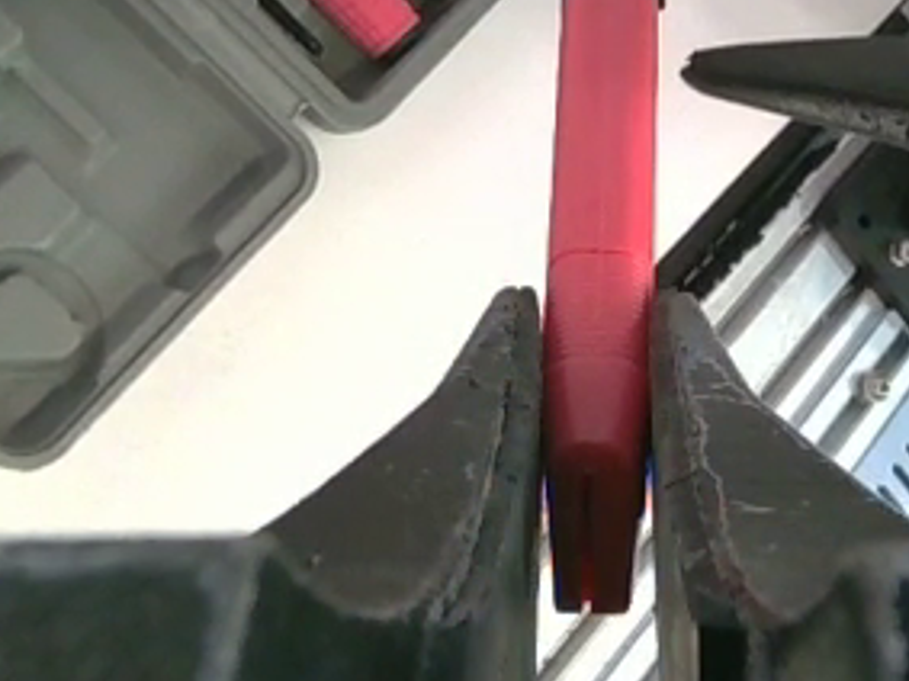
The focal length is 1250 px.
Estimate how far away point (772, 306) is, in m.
0.471
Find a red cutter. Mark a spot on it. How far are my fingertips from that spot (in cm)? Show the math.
Where the fingertips would meet: pixel (597, 326), depth ≈ 14.9 cm
Red cutter: pixel (602, 168), depth ≈ 15.9 cm
Ahead = object depth − fingertip depth = 15.9 − 14.9 = 1.0 cm
Right of the fingertips ≈ 0.0 cm
Down from the fingertips ≈ -1.9 cm
Total distance = √(ahead² + right² + down²) = √(1.0² + 0.0² + (-1.9)²) = 2.1 cm
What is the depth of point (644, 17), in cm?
19.0
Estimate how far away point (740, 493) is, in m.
0.086
